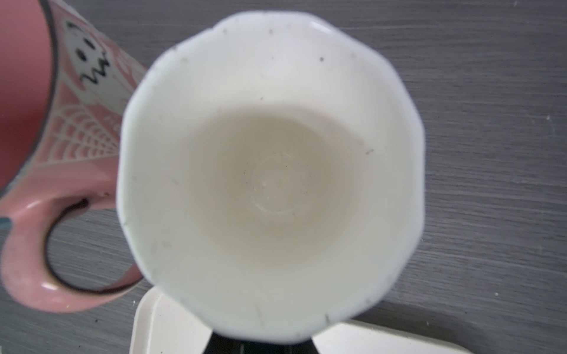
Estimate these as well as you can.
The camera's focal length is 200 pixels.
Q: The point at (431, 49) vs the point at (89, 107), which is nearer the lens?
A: The point at (89, 107) sits closer.
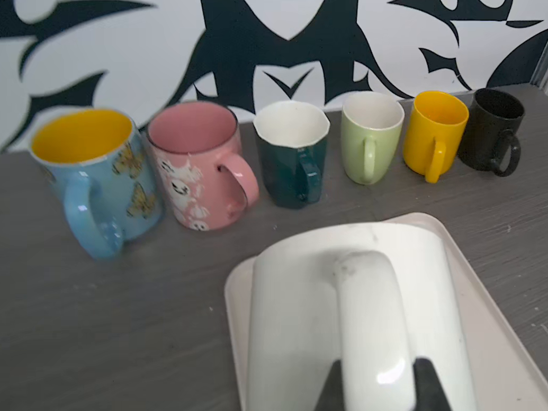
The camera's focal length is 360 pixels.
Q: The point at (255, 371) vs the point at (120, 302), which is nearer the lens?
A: The point at (255, 371) sits closer.
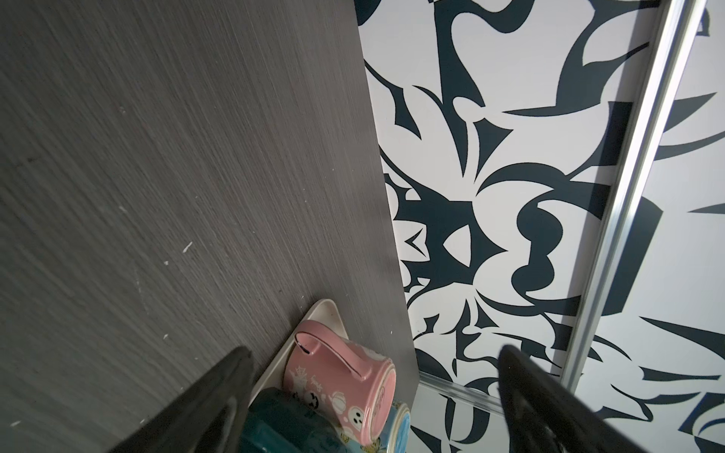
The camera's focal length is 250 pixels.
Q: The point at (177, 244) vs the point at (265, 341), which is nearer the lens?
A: The point at (177, 244) sits closer.
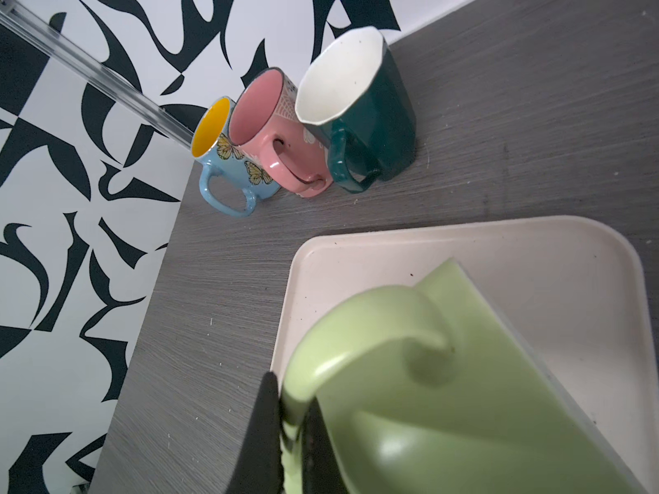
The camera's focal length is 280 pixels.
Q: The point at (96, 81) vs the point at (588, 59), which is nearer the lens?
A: The point at (588, 59) sits closer.
